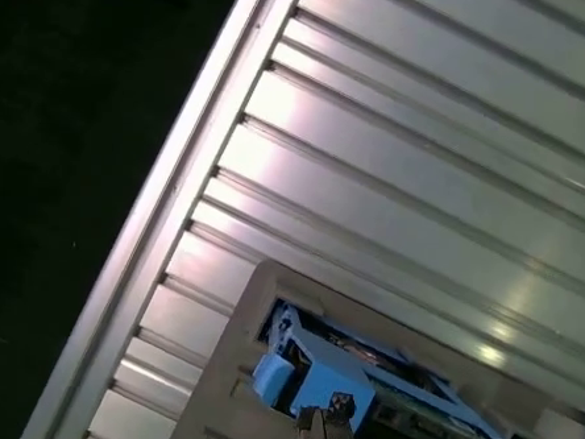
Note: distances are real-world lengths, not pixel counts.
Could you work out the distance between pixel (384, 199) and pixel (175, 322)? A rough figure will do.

162mm

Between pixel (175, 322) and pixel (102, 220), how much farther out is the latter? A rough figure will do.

774mm

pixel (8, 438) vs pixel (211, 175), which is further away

pixel (8, 438)

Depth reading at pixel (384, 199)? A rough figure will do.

351mm

